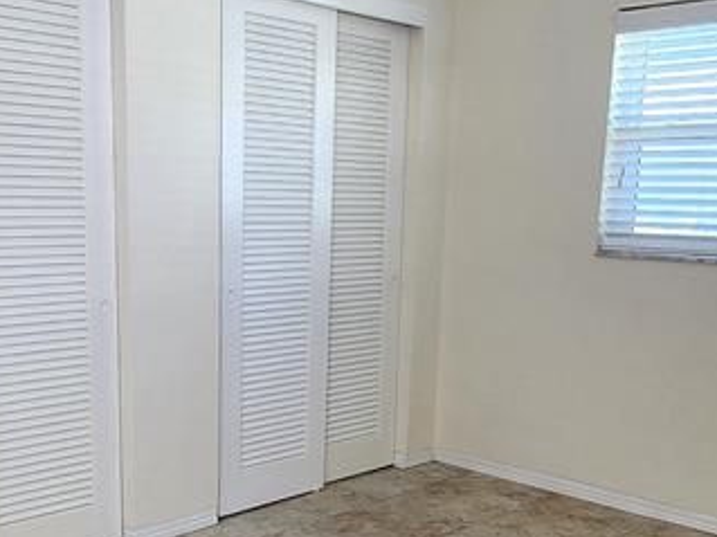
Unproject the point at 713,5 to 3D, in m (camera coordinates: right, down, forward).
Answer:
(1.28, -0.93, 3.75)

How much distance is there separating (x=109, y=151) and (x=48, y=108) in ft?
0.85

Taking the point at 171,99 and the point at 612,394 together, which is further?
the point at 612,394

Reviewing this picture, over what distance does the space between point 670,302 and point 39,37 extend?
2585 mm

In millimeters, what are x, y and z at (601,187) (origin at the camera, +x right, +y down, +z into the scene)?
(980, -301, 4061)

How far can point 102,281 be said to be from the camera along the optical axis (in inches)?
125

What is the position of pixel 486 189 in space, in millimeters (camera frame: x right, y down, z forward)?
(559, -327, 4437)

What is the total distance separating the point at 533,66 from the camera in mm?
4272

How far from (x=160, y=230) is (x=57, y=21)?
29.7 inches

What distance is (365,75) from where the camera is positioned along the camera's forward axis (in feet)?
13.7

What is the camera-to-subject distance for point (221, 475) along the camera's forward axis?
11.8ft

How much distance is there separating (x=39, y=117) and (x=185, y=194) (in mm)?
603

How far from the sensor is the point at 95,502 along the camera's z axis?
3185 millimetres

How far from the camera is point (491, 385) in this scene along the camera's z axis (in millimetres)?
4455

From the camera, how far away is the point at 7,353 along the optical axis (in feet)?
9.51

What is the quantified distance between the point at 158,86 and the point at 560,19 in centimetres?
183

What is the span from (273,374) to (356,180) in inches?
37.6

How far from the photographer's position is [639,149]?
3.97 metres

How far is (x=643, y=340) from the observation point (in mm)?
3943
